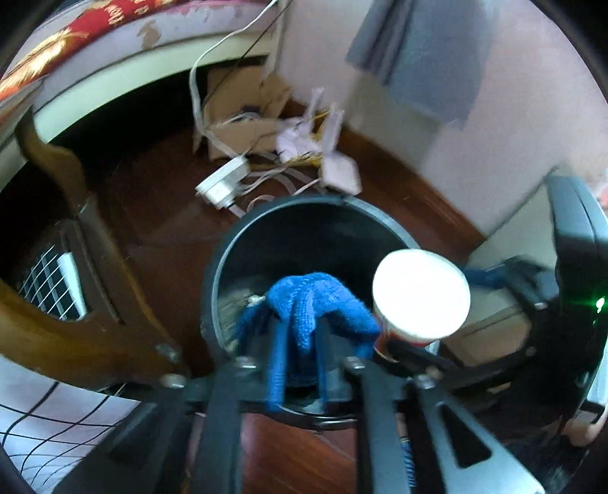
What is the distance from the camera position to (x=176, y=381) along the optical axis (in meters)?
0.07

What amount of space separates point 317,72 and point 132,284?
2.649ft

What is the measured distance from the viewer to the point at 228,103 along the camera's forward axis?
667 mm

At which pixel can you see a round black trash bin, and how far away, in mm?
(243, 236), 233 mm

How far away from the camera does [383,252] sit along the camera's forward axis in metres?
0.28

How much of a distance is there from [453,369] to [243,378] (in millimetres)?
110

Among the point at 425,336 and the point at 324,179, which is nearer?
the point at 425,336

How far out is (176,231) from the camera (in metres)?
0.49

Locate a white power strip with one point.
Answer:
(222, 184)

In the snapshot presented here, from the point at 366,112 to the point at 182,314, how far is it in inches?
29.42

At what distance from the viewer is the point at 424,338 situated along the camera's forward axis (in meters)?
0.12

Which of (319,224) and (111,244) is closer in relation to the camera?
(319,224)

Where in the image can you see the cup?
[420,295]

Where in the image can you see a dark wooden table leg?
(87, 296)

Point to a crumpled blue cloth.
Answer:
[315, 304]

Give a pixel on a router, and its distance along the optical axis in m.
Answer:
(340, 173), 0.601 m

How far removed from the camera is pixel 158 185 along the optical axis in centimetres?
54.7

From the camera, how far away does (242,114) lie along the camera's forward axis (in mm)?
655

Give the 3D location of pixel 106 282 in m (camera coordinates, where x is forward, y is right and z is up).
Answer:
(0.314, -0.342, -0.041)

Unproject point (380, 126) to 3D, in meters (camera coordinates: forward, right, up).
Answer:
(0.605, 0.261, 0.414)

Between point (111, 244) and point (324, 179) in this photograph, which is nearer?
point (111, 244)

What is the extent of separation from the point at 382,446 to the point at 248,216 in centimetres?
22.7

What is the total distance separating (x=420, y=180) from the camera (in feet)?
2.04
